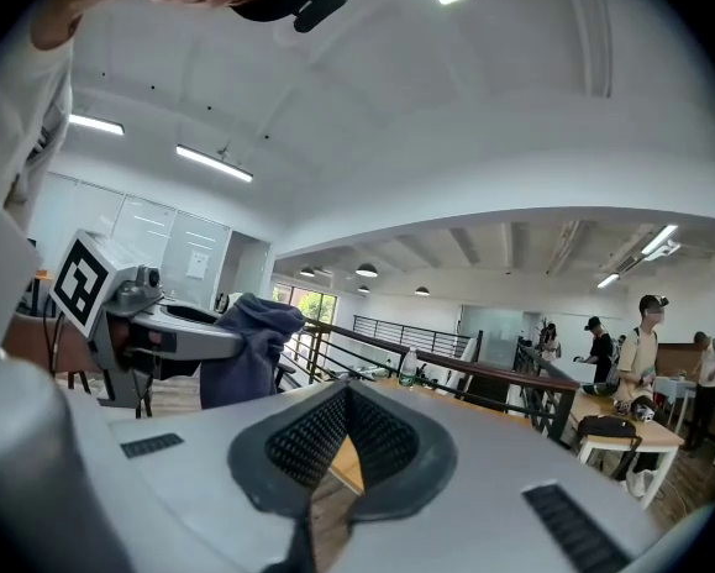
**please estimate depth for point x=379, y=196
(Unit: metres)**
2.129 m

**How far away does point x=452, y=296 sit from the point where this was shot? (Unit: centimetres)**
632.7 cm

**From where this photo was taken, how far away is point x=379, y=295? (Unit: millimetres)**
7932 mm

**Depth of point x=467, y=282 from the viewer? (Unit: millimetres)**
6064 mm

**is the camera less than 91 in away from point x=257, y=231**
no

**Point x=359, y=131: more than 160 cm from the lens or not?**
yes

